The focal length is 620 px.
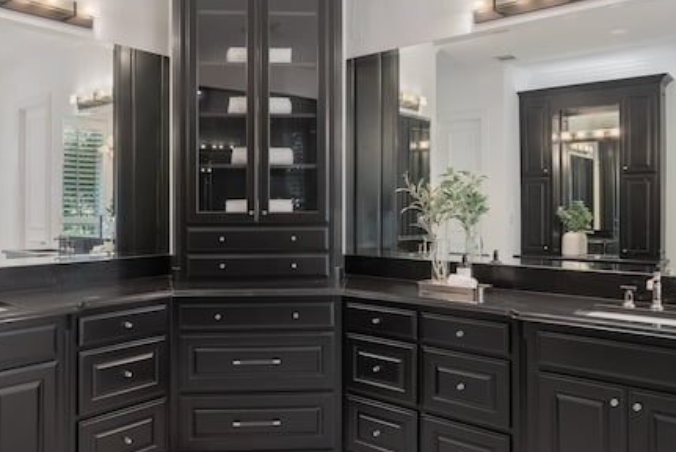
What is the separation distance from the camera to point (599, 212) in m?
2.96

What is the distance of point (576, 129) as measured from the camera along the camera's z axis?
3.02 m

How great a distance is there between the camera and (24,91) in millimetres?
2985

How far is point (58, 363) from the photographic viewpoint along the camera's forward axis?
257 centimetres

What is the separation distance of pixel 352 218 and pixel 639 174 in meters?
1.55

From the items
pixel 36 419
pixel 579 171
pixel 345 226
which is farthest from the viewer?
pixel 345 226

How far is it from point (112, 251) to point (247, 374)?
1.02 meters

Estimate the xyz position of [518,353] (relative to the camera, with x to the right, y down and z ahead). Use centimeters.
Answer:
(73, 52, 263)

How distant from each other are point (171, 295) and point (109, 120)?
3.52ft

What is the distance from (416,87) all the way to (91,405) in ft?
7.58

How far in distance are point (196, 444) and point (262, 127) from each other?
5.46 ft

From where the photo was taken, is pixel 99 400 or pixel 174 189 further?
pixel 174 189

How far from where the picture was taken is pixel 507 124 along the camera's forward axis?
322 centimetres

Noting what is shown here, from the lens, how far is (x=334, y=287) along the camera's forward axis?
3.28m

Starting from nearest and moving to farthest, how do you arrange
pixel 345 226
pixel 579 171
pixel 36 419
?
1. pixel 36 419
2. pixel 579 171
3. pixel 345 226

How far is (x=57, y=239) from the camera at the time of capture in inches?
124

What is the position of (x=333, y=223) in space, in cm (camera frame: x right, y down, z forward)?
(-3, -2, 347)

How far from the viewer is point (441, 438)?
286 cm

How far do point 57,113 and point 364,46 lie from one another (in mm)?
1759

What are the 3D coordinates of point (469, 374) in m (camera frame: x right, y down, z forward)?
(0.56, 0.63, 2.76)

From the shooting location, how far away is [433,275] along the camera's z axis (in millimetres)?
3326

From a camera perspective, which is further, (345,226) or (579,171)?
(345,226)
